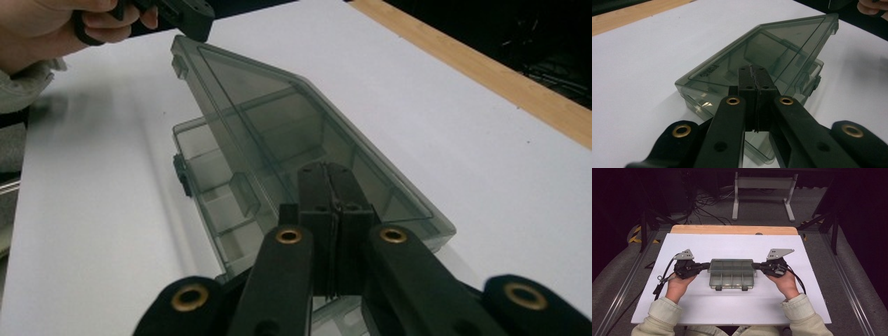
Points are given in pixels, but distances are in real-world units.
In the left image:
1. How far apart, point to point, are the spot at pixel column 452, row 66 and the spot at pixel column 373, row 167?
29.8 centimeters
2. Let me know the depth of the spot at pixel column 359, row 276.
That's 8.0 centimeters.
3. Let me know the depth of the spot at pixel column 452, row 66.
Approximately 43.6 centimeters.
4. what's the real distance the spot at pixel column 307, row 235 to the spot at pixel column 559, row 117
Somewhere around 43.0 centimeters.
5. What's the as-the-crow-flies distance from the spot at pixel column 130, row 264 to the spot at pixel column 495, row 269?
My estimate is 27.0 centimeters.
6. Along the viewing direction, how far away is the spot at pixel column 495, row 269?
I'd say 22.0 centimeters.
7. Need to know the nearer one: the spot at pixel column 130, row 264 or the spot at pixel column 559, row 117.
The spot at pixel column 130, row 264, it seems.
